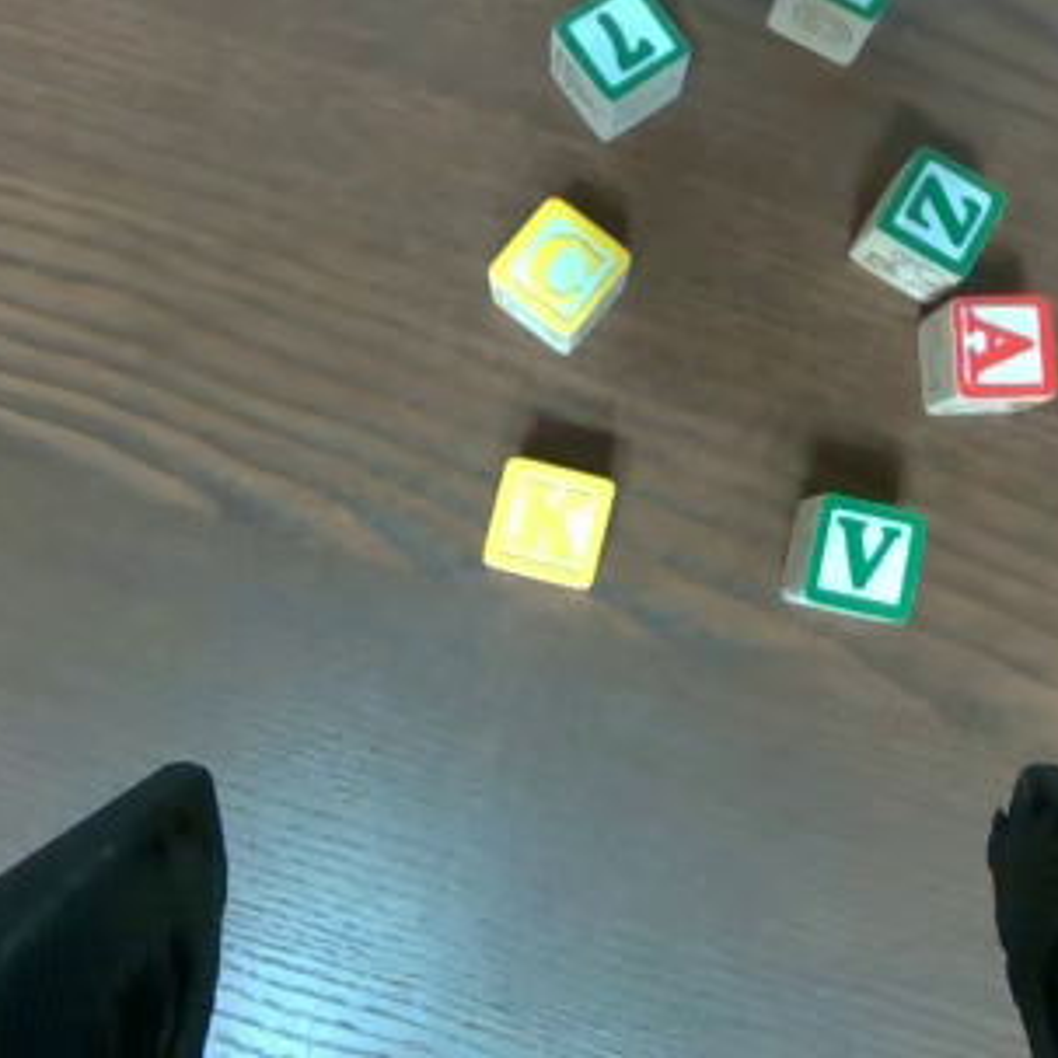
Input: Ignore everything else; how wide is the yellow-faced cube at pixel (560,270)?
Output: Probably around 3.2 centimetres.
